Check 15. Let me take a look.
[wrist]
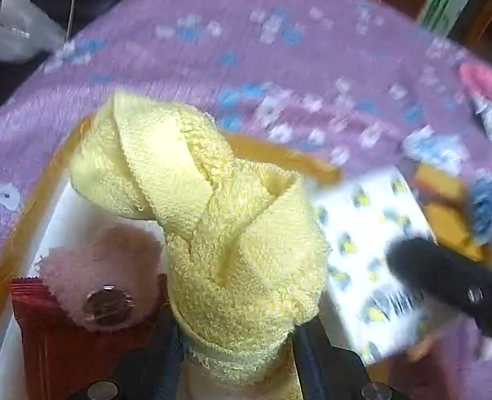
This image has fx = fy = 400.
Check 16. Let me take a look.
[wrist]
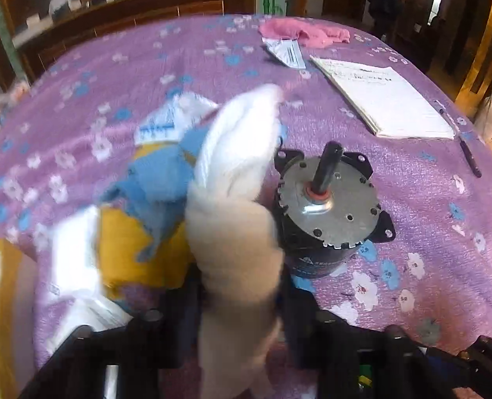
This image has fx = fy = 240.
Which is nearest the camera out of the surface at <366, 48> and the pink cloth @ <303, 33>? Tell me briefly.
The pink cloth @ <303, 33>, it seems.

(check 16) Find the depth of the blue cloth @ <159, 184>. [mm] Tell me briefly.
Roughly 101 mm.

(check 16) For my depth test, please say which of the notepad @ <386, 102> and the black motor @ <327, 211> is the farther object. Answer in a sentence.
The notepad sits farther back.

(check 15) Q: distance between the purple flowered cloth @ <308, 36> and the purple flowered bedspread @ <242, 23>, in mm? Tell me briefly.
96 mm

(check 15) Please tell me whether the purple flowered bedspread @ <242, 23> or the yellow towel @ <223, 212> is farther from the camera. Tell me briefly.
Probably the purple flowered bedspread.

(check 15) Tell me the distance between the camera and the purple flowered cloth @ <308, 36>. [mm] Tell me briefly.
Somewhere near 512 mm.

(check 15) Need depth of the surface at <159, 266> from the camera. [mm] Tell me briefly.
184 mm or so.

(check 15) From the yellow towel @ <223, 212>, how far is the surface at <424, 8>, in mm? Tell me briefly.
roughly 1490 mm

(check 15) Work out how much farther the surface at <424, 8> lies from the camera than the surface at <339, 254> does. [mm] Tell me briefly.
Something like 1082 mm.

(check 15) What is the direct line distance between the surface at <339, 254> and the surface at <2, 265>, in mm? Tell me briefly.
Estimated: 158 mm.

